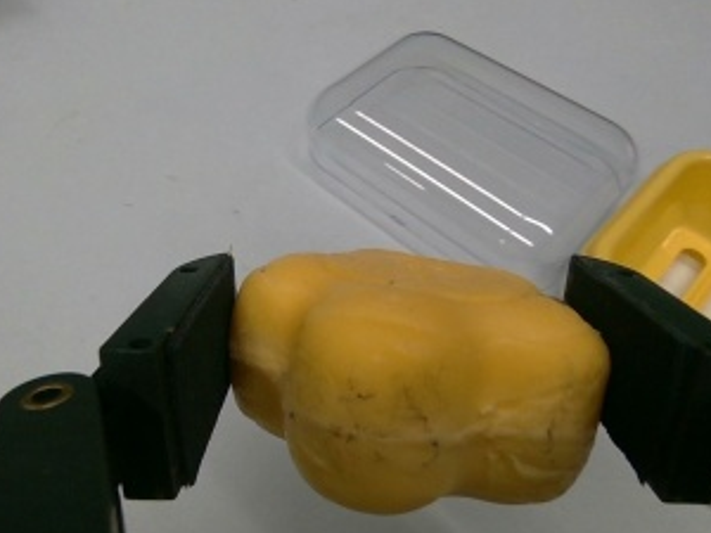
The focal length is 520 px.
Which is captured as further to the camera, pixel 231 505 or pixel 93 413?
pixel 231 505

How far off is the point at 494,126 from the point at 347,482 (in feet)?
0.719

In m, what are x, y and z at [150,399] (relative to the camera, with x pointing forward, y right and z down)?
(0.066, -0.026, 0.017)

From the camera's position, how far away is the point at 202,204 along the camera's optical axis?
22.3cm

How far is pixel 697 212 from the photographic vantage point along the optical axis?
0.673 feet

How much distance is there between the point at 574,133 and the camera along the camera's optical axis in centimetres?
25.1

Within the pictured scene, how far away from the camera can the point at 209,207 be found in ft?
0.731

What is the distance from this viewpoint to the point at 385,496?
6.9cm

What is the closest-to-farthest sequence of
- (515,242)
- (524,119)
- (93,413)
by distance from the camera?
1. (93,413)
2. (515,242)
3. (524,119)

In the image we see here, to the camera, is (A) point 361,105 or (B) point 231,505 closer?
(B) point 231,505

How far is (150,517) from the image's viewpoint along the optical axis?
15.6 centimetres

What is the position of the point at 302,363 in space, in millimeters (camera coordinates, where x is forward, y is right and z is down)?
(72, -7, 14)

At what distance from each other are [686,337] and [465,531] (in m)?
0.114

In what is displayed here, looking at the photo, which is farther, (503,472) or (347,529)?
(347,529)

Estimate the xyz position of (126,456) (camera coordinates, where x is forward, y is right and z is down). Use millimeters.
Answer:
(68, -31, 25)

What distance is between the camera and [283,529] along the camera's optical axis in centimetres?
15.5

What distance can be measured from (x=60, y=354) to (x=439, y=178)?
0.553ft

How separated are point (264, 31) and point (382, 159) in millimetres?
119

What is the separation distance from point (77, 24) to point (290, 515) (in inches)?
11.44

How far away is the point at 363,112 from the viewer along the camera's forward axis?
257mm

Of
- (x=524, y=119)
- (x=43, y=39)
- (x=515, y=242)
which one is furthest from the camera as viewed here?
(x=43, y=39)

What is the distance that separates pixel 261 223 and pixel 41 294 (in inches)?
3.51

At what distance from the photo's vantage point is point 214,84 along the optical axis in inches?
10.54
